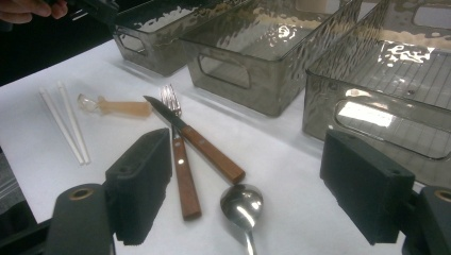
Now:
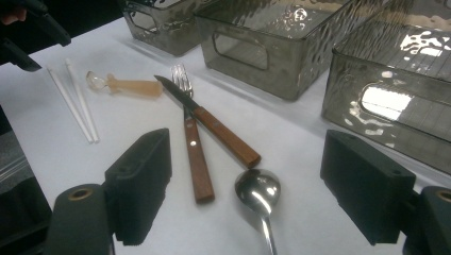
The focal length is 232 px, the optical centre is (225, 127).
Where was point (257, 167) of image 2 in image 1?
[242, 182]
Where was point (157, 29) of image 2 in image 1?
[146, 50]
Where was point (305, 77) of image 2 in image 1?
[286, 93]
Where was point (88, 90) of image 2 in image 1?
[80, 113]
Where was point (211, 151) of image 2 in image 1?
[197, 168]
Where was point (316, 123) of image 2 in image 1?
[298, 138]
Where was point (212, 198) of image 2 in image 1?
[198, 214]
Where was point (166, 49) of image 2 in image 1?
[155, 69]
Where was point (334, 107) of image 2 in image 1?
[313, 122]
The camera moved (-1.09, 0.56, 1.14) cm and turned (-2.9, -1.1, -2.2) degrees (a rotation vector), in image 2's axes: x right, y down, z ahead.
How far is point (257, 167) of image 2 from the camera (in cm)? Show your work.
Match in image 1: (242, 182)
Lens distortion: small
With the camera's turn undone = (242, 182) rotated by (2.9, 1.1, 2.2) degrees = (244, 170)
Shift in x = 244 - 257 = -13 px
Pixels from centre = 244 - 225 = 19 px
Depth = (focal length * move right - pixels from centre * move ahead) / shift = (232 * (-1.09) - 19 * 1.14) / (-13) = (-252.88 - 21.66) / (-13) = -274.54 / (-13) = 21.1 cm
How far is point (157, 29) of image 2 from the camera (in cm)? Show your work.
Match in image 1: (146, 50)
Lens distortion: small
With the camera's turn undone = (146, 50) rotated by (2.9, 1.1, 2.2) degrees = (153, 34)
Shift in y = 34 - 29 = 5 px, too small to triangulate
Estimated depth: about 35.8 cm
